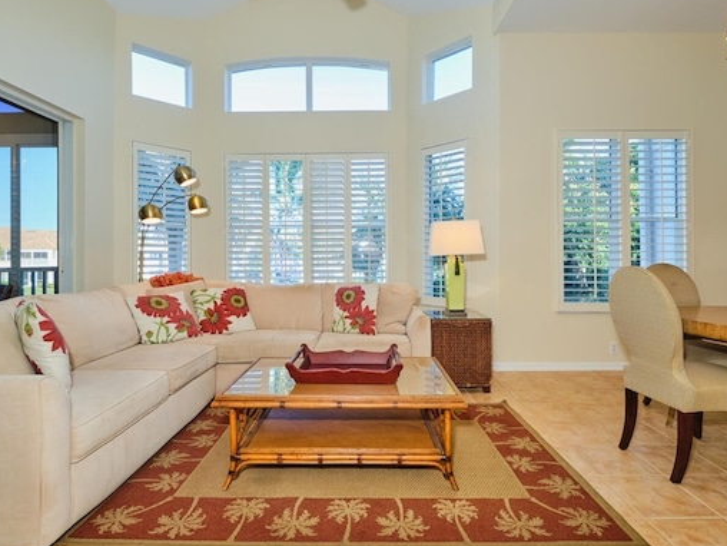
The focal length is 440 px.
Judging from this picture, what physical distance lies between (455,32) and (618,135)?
1953mm

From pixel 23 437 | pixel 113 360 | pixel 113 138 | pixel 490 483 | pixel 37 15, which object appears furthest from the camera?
pixel 113 138

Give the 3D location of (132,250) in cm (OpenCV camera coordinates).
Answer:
(-247, -25, 481)

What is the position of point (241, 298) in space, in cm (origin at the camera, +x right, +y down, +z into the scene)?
(-105, 22, 383)

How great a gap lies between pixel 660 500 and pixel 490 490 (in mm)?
747

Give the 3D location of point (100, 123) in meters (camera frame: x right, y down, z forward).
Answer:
(-2.60, -1.48, 4.46)

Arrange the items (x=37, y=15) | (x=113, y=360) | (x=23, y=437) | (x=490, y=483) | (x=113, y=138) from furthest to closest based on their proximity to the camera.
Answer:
(x=113, y=138) > (x=37, y=15) > (x=113, y=360) > (x=490, y=483) > (x=23, y=437)

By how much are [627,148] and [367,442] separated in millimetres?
3840

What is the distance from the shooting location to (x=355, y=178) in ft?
16.9

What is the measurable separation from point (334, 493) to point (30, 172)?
374 cm

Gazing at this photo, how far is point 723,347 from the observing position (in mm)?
2800

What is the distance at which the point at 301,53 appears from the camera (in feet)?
16.7

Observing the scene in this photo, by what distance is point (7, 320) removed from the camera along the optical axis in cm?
213

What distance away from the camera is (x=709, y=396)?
203 cm

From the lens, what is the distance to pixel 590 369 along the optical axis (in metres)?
4.21

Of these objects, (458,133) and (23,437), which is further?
(458,133)

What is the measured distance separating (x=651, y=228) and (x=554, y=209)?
3.12 ft

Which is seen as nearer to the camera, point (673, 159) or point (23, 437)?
point (23, 437)

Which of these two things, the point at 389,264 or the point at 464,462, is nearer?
the point at 464,462

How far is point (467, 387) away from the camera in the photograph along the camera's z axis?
12.1 feet

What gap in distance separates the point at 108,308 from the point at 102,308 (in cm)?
6

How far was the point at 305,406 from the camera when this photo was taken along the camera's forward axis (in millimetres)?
1983

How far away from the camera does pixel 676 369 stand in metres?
2.10
